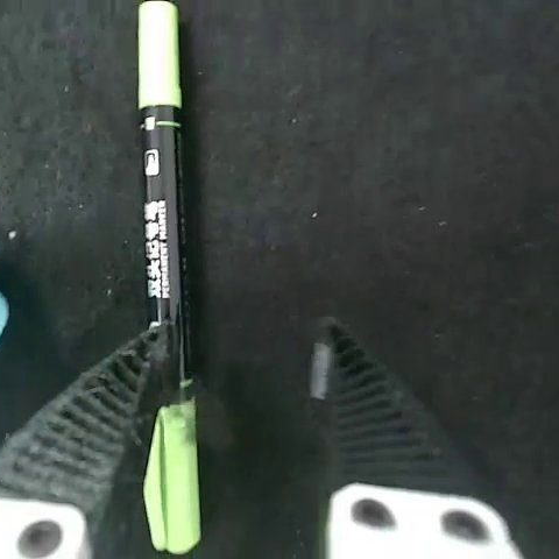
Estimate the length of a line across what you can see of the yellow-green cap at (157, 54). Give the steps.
True size ≈ 1.0 cm
Edges: (139, 54), (178, 54)
Size in pixels = 178 − 139 = 39 px
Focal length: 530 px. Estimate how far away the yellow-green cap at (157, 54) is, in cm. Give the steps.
Distance = focal length × true size / size in pixels = 530 × 1.0 / 39 = 13.6 cm
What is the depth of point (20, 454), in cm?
9.2
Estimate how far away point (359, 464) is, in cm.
8.9
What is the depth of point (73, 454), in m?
0.093
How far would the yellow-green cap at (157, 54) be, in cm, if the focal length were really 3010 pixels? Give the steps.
Distance = focal length × true size / size in pixels = 3010 × 1.0 / 39 = 77.2 cm
